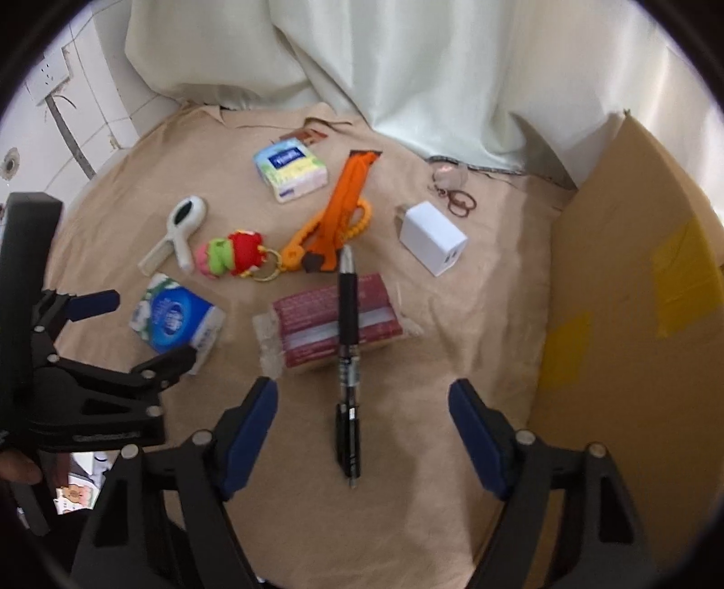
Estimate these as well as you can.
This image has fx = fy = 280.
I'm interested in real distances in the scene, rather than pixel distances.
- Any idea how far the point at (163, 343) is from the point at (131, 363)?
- 9.4 centimetres.
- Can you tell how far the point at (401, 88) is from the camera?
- 24.1 centimetres.
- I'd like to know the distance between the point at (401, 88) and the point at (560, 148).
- 18.5 centimetres.
